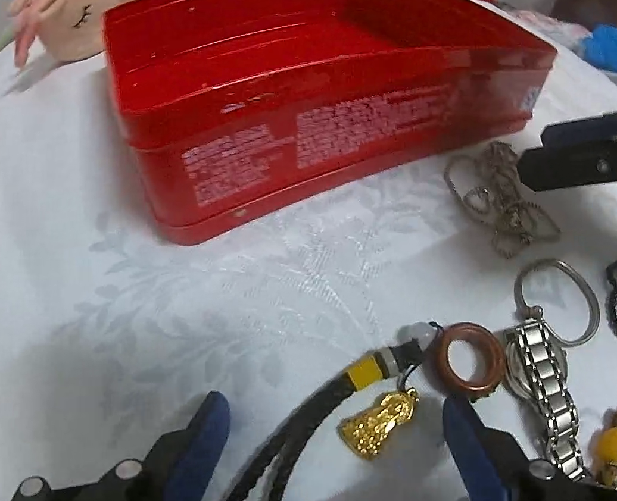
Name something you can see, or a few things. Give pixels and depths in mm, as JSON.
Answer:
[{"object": "tabletop", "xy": [37, 249], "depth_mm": 157}]

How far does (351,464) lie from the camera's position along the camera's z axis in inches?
4.05

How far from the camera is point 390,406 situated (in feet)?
0.371

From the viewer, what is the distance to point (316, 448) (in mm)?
106

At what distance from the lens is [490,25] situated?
8.27 inches

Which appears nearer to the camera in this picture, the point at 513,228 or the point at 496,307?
the point at 496,307

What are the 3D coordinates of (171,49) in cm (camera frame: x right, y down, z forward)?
(-12.3, -18.3, 27.5)

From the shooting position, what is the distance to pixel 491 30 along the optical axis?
21.1cm

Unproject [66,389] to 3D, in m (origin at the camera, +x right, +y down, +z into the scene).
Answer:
(-0.099, 0.051, 0.116)

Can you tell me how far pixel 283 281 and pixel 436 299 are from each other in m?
0.061

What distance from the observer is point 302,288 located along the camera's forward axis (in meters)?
0.142

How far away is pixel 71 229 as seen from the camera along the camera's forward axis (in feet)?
0.534

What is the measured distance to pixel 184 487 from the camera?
0.070 metres

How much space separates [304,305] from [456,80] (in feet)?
0.418

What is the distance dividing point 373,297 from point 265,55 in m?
0.232

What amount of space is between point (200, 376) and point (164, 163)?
0.248 feet

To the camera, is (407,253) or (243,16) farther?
(243,16)

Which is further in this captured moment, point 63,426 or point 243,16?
point 243,16
